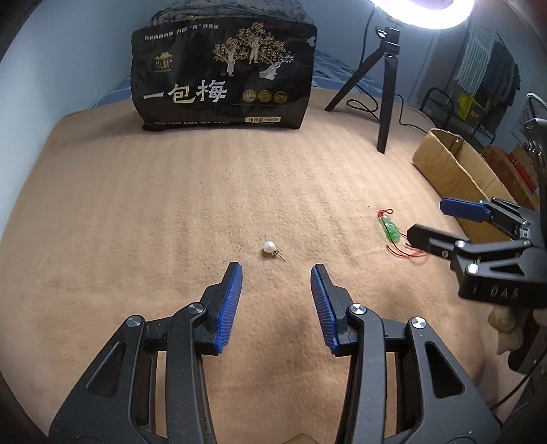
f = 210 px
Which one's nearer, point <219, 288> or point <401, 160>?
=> Point <219, 288> is in front.
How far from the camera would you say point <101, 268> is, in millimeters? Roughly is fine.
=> Its depth is about 122 mm.
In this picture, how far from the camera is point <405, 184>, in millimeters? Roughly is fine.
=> 236 mm from the camera.
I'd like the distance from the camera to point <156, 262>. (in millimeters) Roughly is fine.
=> About 137 mm.
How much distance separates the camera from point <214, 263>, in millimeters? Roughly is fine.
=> It's 145 mm away.
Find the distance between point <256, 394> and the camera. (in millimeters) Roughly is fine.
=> It's roughly 93 mm from the lens.
